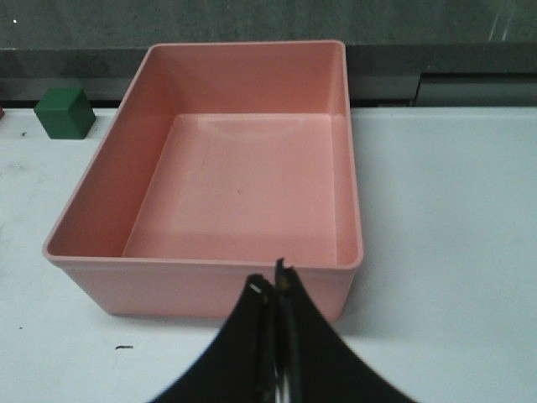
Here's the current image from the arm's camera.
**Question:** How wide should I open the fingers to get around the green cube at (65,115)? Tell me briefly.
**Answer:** Edge to edge, the green cube at (65,115) spans 6.5 centimetres.

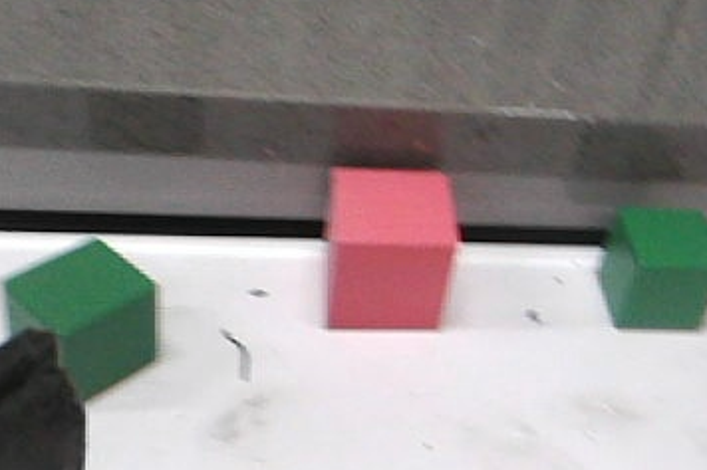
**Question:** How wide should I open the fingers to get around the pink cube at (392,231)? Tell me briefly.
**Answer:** Edge to edge, the pink cube at (392,231) spans 5.9 centimetres.

